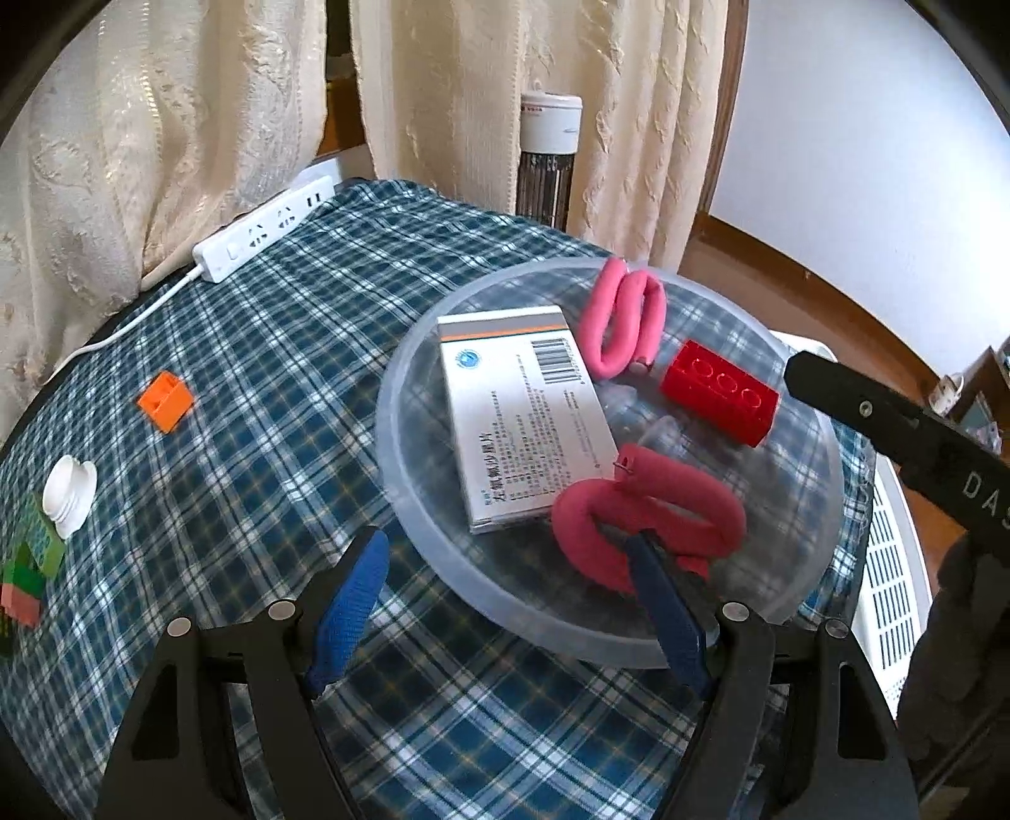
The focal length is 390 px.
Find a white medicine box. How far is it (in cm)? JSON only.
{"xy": [524, 417], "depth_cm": 15.7}
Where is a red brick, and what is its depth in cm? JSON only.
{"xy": [720, 395], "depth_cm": 17.9}
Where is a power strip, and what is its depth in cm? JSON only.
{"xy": [266, 228], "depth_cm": 31.6}
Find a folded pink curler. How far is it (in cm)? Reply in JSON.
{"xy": [622, 325], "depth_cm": 19.9}
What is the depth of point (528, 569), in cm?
14.7
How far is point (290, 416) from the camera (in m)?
0.191
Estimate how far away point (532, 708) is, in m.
0.114
